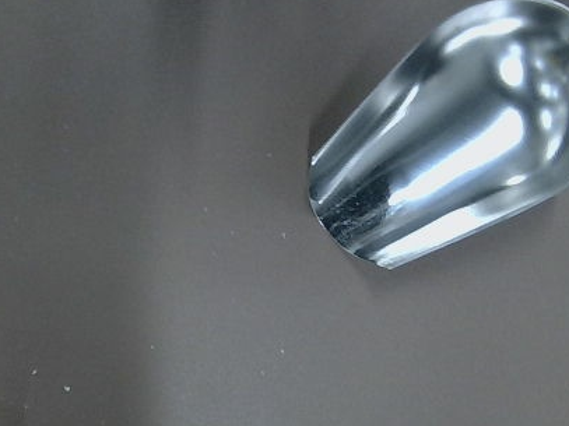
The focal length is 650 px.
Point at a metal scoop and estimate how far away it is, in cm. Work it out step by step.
Location: (462, 122)
Opposite edges: (469, 6), (560, 190)
Apparent size = sqrt((560 - 469)**2 + (190 - 6)**2) = 205 px
Actual size ~ 9.7 cm
Depth = focal length * actual size / apparent size = 650 * 9.7 / 205 = 30.8 cm
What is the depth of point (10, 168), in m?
0.335
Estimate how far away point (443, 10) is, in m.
0.330
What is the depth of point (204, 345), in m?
0.349
